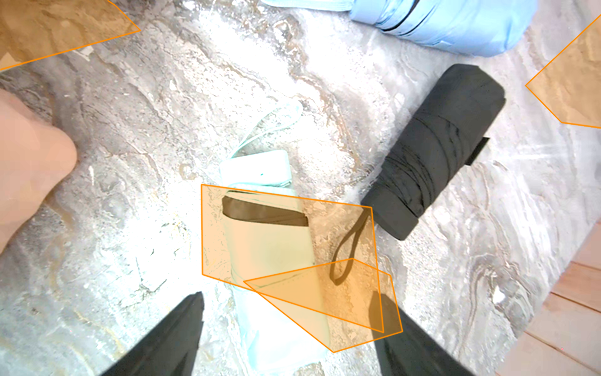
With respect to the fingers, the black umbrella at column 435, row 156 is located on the right.
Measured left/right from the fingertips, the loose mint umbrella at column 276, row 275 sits 0.010 meters to the left.
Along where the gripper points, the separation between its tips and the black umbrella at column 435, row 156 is 0.114 meters.
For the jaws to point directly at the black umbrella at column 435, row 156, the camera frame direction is up.
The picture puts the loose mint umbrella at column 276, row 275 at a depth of 0.157 meters.
